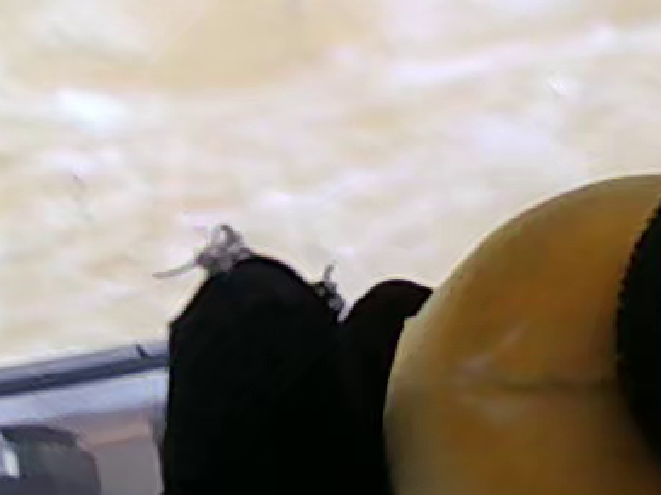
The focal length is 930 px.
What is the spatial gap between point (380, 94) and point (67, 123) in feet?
0.223

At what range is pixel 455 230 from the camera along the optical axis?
1.084 ft

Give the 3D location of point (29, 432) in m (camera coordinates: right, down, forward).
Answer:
(-0.122, 0.079, 0.410)

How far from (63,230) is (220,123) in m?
0.073

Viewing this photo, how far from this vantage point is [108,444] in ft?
1.369

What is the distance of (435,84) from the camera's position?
223 millimetres

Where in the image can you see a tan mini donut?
[564, 434]

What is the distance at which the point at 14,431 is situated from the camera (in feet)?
1.342

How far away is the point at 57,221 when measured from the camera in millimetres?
270

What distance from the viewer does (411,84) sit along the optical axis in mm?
222

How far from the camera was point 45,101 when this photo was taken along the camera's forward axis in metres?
0.210

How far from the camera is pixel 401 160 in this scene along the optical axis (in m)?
0.263

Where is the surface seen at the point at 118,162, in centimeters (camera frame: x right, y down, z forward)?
(-4.9, -1.9, 24.1)

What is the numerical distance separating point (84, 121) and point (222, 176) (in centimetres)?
4.6

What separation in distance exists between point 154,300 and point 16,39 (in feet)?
0.571
